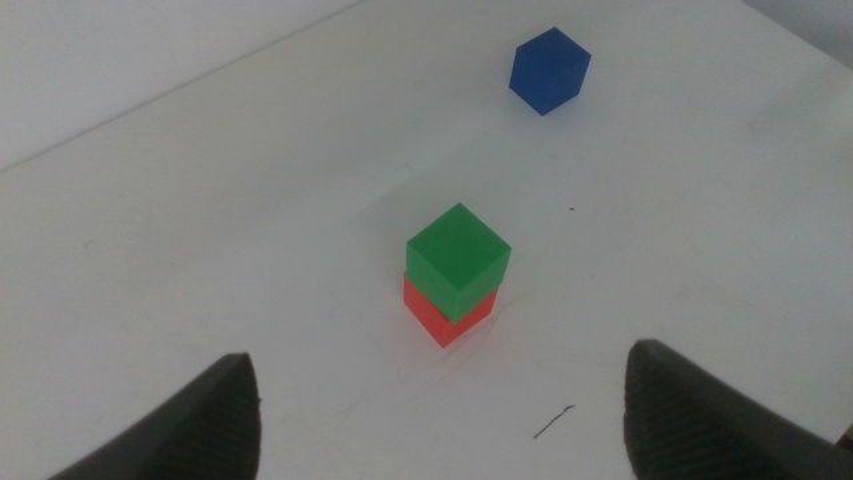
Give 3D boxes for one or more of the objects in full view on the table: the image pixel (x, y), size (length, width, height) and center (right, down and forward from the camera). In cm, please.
blue cube: [549, 70], [5.7, 5.6, 5.1], [12.1, -16.2, 60.0] cm

